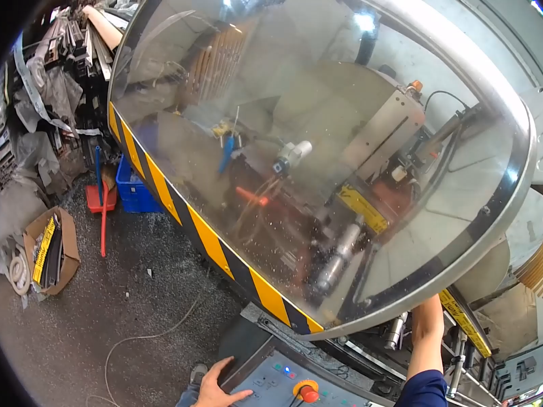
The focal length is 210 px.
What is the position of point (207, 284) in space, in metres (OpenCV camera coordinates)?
(-0.467, 0.582, 1.377)

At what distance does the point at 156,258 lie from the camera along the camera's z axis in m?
1.33

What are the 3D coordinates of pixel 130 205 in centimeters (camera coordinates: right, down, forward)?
(-112.3, 0.9, 138.4)

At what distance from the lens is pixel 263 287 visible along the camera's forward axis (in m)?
0.32

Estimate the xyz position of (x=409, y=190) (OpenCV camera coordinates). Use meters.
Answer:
(0.447, -0.044, 0.572)

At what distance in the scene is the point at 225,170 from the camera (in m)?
0.71

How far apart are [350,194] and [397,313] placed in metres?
0.51

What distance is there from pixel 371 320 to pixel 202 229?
0.30m

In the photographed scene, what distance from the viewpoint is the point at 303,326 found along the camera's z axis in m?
0.31

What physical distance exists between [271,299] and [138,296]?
130.6 centimetres

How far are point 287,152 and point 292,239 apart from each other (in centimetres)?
27.2

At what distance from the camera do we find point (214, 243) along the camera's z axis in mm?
340

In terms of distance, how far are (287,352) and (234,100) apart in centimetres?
96.5

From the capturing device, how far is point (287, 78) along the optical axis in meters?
0.71

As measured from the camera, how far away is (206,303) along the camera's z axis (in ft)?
4.25

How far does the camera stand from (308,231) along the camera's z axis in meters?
0.61

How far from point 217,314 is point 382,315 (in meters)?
1.35

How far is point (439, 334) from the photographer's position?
250 millimetres
